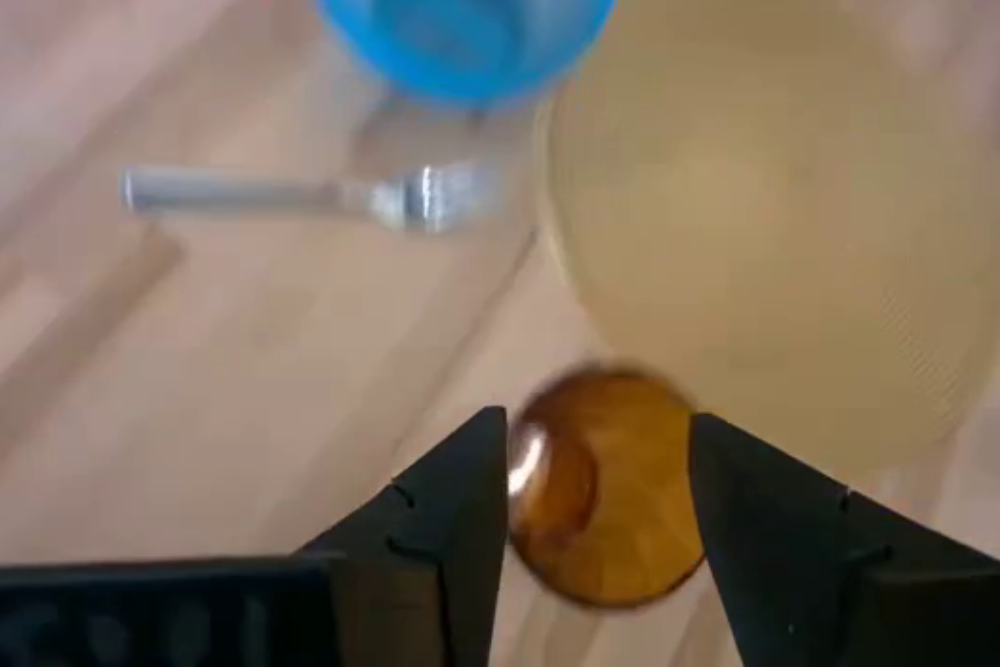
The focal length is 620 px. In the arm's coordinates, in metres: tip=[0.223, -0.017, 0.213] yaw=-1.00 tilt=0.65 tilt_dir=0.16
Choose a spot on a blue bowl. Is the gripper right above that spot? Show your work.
Blue bowl: at (471, 40)
Spot straight below the gripper: (448, 464)
Error right in the picture ≈ 0.003 m
Error up in the picture ≈ 0.241 m
Picture right, in the arm's axes = (cos(yaw), sin(yaw)) = (cos(-1.00), sin(-1.00)) = (0.540, -0.841)
Picture up, in the arm's axes = (-sin(yaw), cos(yaw)) = (0.841, 0.540)
Move = error right * picture right + error up * picture up = 0.003 * (0.540, -0.841) + 0.241 * (0.841, 0.540) = (0.204, 0.128) m
Goal = tip + move = (0.223, -0.017) + (0.204, 0.128) = (0.427, 0.111) m
Length of the move = sqrt(0.204^2 + 0.128^2) = 0.241 m
Lined up (within 0.02 m)? 0.241 >= 0.02, so no
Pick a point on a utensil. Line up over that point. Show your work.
Utensil: at (427, 201)
Spot straight below the gripper: (448, 464)
Error right in the picture ≈ -0.017 m
Error up in the picture ≈ 0.140 m
Picture right, in the arm's axes = (cos(yaw), sin(yaw)) = (cos(-1.00), sin(-1.00)) = (0.540, -0.841)
Picture up, in the arm's axes = (-sin(yaw), cos(yaw)) = (0.841, 0.540)
Move = error right * picture right + error up * picture up = -0.017 * (0.540, -0.841) + 0.140 * (0.841, 0.540) = (0.109, 0.090) m
Goal = tip + move = (0.223, -0.017) + (0.109, 0.090) = (0.332, 0.073) m
Length of the move = sqrt(0.109^2 + 0.090^2) = 0.141 m
Lined up before moving (within 0.02 m)? 0.141 >= 0.02, so no
